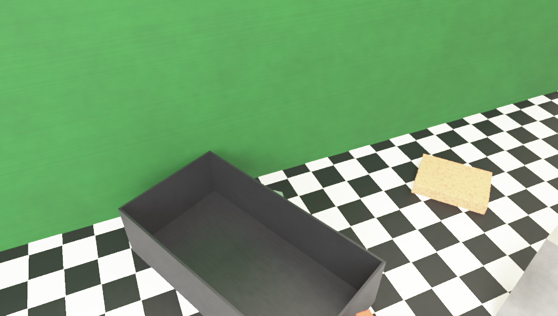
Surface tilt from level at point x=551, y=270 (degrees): 90°
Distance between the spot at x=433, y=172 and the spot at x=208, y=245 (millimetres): 308 mm
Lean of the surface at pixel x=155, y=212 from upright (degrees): 0°
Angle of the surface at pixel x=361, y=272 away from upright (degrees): 0°
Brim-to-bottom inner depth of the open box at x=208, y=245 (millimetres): 66 mm
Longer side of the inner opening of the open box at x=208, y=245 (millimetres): 238 mm
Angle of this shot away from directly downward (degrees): 49°
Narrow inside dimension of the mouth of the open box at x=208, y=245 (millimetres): 122 mm
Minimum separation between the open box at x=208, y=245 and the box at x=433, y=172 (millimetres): 168 mm
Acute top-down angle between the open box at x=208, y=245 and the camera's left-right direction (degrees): 41°
